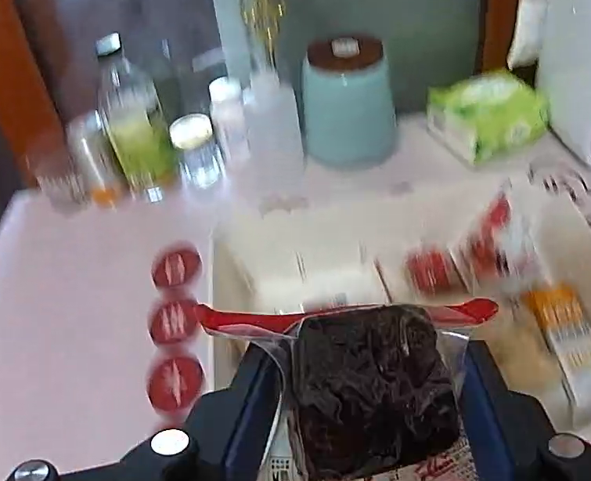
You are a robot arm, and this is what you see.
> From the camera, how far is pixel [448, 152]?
Approx. 57.8 centimeters.
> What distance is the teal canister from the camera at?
Approx. 52.4 centimeters.
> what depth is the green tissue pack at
Approx. 52.0 centimeters.
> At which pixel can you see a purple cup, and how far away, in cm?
No purple cup in this image.
